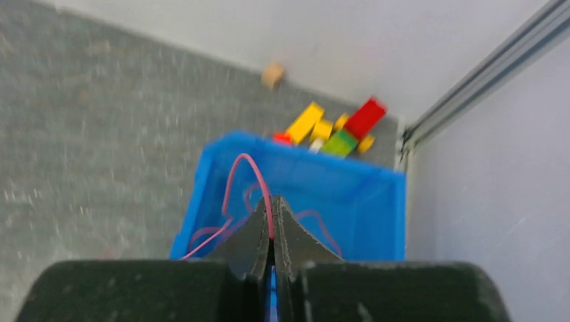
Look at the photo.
1. Is the spot at (48, 7) set back farther from the camera than the blue bin at pixel (378, 202)?
a: Yes b: No
a
2. Say how far the blue bin at pixel (378, 202) is from the small wooden block at pixel (273, 75).
a: 146 mm b: 252 mm c: 85 mm d: 434 mm
b
3. need distance the spot at (416, 124) to the spot at (489, 224)
a: 344 mm b: 235 mm c: 160 mm d: 109 mm
b
4. How far off is the spot at (48, 7) from the spot at (104, 106)?
a: 212 mm b: 115 mm c: 390 mm
a
5. Depth of the small wooden block at pixel (273, 75) from the viewer?
a: 825 mm b: 504 mm
b
6. Tell me which of the spot at (416, 124) and the spot at (502, 27) sits nearer to the lens.
a: the spot at (502, 27) b: the spot at (416, 124)
a
